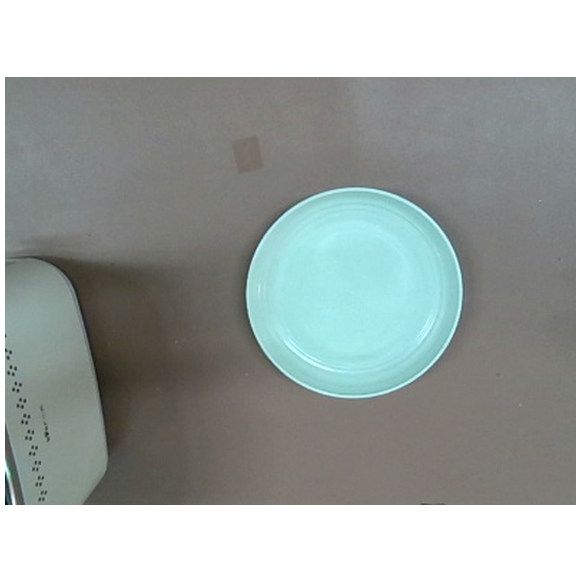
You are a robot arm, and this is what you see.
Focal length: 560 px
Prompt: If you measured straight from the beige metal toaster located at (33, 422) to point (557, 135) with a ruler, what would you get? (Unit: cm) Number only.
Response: 50.7

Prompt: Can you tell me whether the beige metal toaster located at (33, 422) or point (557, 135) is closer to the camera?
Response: beige metal toaster located at (33, 422)

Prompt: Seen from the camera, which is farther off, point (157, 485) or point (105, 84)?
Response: point (157, 485)

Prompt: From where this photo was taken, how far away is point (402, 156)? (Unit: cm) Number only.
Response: 50.8

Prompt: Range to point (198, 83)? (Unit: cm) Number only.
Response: 50.4

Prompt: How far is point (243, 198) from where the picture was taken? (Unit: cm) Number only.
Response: 52.3

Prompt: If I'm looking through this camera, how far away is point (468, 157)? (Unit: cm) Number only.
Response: 50.5

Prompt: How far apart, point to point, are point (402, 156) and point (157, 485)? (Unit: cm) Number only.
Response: 42.1

